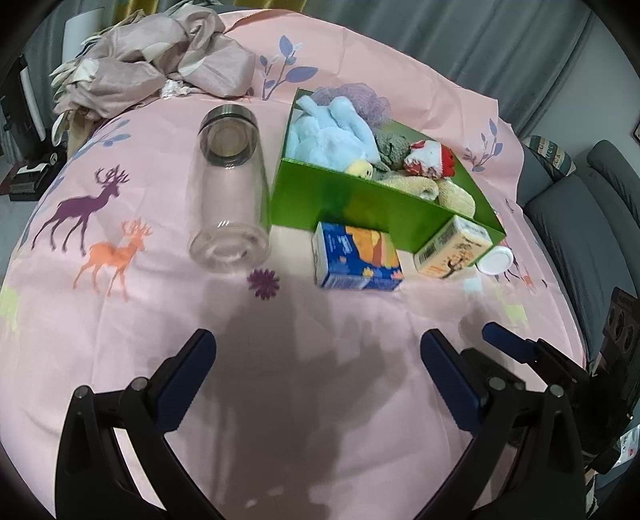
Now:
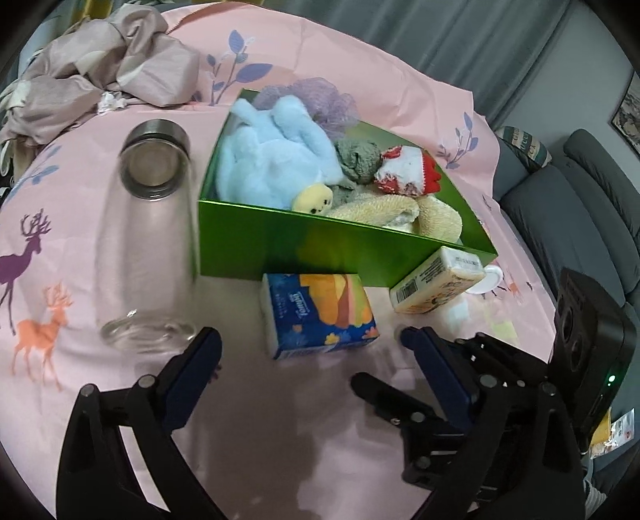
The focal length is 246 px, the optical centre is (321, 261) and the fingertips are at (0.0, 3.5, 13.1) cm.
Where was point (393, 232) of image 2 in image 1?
[416, 198]
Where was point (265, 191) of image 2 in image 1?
[325, 162]
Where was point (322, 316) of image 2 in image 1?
[361, 255]
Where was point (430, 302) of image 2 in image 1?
[446, 265]
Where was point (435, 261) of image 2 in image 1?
[449, 226]
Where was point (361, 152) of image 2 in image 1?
[393, 142]
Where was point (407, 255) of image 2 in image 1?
[427, 224]
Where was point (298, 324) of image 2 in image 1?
[344, 256]
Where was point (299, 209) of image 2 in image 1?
[349, 174]
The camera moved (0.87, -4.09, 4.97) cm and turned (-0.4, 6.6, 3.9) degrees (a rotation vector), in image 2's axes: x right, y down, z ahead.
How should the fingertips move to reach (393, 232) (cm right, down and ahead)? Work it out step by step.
In image 1: (416, 198)
Lens distortion: too large to triangulate
Estimated depth ≈ 14.8 cm
Right of the camera ≈ 4.5 cm
Down from the camera ≈ -1.8 cm
Offset = (right, down, depth) - fingertips = (4.5, -1.8, 14.8) - (0.0, 3.5, 13.1) = (4.5, -5.3, 1.7) cm
Between the fingers? no
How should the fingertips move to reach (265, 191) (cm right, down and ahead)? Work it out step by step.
In image 1: (325, 162)
Lens distortion: too large to triangulate
Estimated depth ≈ 13.8 cm
Right of the camera ≈ -3.2 cm
Down from the camera ≈ -4.1 cm
Offset = (right, down, depth) - fingertips = (-3.2, -4.1, 13.8) - (0.0, 3.5, 13.1) = (-3.2, -7.6, 0.7) cm
Between the fingers? no
